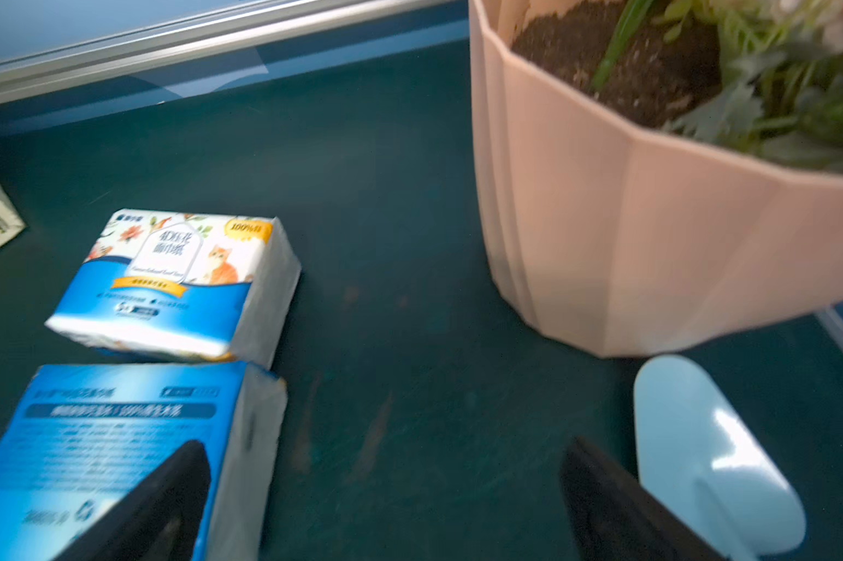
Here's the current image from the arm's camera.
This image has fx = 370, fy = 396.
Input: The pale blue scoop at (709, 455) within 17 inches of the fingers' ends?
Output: Yep
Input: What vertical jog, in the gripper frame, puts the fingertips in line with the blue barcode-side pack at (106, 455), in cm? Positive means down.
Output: 8.2
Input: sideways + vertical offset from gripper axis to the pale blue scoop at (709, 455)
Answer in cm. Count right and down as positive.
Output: 18.5, 9.5
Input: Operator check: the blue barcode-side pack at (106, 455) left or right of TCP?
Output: left
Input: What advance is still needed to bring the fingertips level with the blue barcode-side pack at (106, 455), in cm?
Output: 6.4
